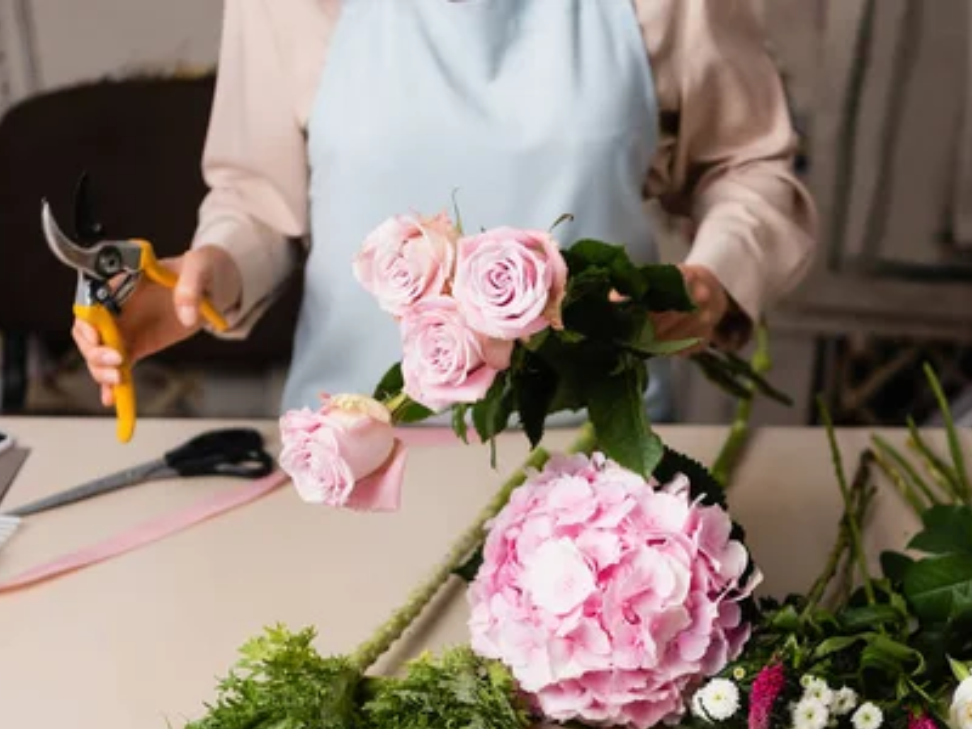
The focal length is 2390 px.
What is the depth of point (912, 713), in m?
1.42
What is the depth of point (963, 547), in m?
1.51
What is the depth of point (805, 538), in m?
1.67
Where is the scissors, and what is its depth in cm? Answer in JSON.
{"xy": [176, 462], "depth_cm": 175.6}
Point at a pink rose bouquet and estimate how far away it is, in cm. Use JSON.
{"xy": [501, 351], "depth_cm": 136.6}
